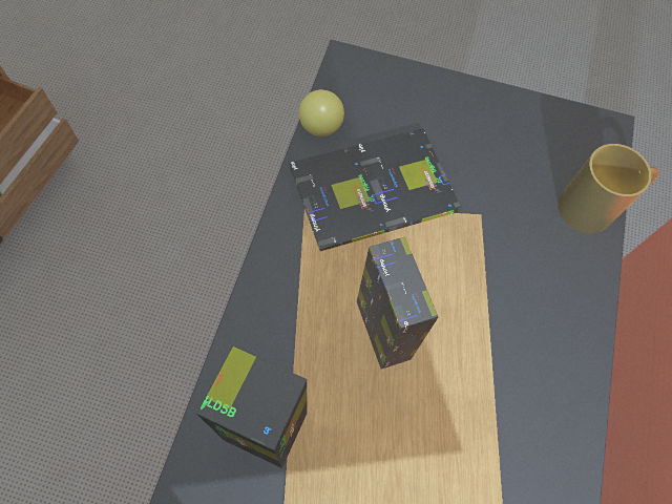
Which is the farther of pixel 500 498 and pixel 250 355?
pixel 500 498

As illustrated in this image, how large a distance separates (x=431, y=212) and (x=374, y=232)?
88 millimetres

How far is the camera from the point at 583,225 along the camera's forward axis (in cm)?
82.4

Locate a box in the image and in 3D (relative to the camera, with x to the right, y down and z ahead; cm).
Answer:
(394, 302), at (5.9, 5.2, 59.5)

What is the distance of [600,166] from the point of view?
821mm

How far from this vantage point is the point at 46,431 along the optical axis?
5.173 ft

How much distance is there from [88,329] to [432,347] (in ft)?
4.150

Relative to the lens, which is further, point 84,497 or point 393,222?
point 84,497

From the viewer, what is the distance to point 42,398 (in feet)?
5.286

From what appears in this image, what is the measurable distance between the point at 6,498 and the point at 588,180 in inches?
61.62

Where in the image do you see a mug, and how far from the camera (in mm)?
(596, 201), 771 mm

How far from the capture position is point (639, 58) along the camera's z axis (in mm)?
2233

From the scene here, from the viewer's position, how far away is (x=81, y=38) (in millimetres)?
2148

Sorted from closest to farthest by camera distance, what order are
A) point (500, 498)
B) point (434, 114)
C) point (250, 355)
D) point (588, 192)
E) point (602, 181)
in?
point (250, 355) < point (500, 498) < point (588, 192) < point (602, 181) < point (434, 114)

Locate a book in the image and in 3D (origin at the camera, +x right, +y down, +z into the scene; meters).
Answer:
(373,188), at (0.053, -0.091, 0.841)

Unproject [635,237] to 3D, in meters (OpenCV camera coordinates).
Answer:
(0.974, -0.046, 1.907)

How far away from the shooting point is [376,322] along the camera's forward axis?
2.264ft

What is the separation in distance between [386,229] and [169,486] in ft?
1.389

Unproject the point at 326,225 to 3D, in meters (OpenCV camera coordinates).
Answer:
(-0.014, -0.037, 0.812)

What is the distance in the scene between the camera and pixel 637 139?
207.3 centimetres
